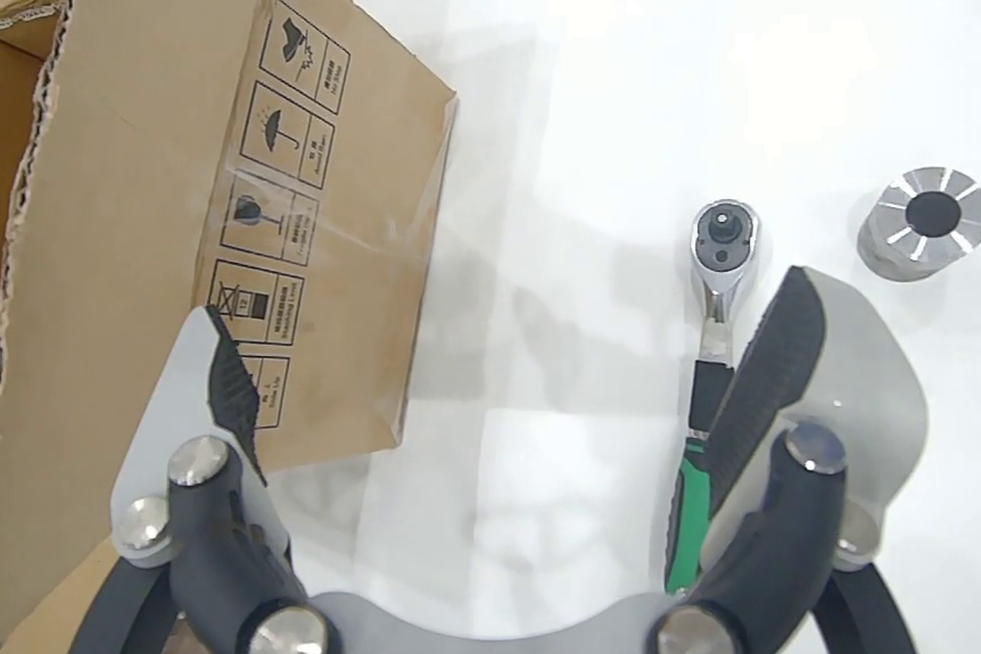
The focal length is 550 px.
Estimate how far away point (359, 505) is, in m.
0.352
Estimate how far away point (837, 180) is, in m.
0.264
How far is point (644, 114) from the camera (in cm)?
31.1
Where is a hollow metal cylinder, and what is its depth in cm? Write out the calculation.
Location: (931, 215)
Edge pixels: (897, 178), (946, 267)
Size in the image = sqrt((946 - 897)^2 + (267 - 178)^2) = 102 px
True size ≈ 3.8 cm
Depth = focal length * true size / size in the image = 550 * 3.8 / 102 = 20.5 cm
